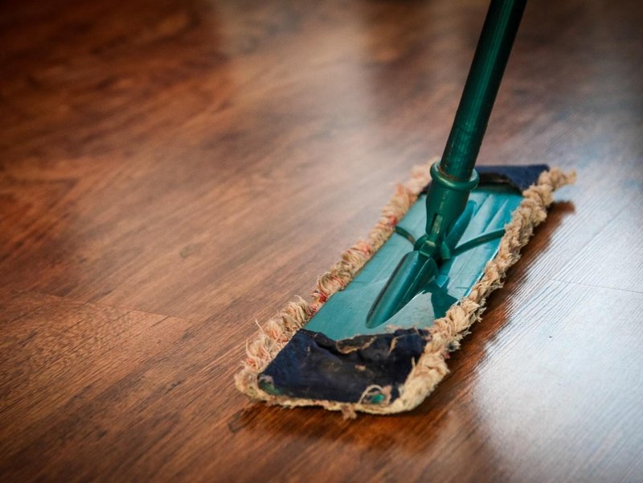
Q: Would a 0.06 m slot accommodate the floor mop head at (x=420, y=329) widthwise? Return a boolean.
A: false
Q: Tell me the width of the green plastic swivel joint at (x=444, y=211) in the real world. I need it in m.
A: 0.04 m
Q: Work out how far the green plastic swivel joint at (x=444, y=211) is from the floor mop head at (x=420, y=329). I need it in m.
A: 0.16 m
